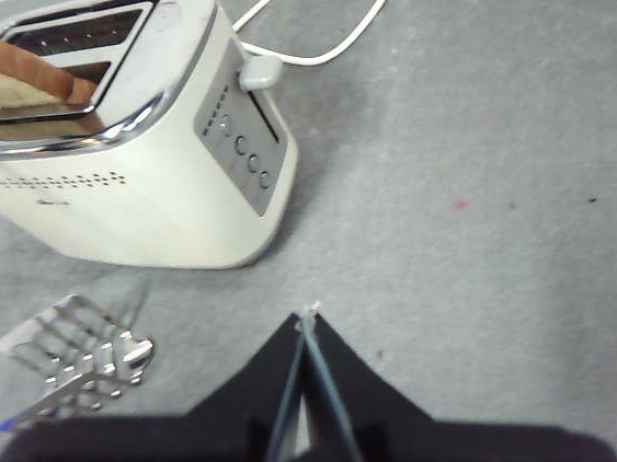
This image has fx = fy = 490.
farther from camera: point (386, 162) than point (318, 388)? yes
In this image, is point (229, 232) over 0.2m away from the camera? yes
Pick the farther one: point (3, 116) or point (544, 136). point (544, 136)
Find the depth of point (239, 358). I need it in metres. 0.384m
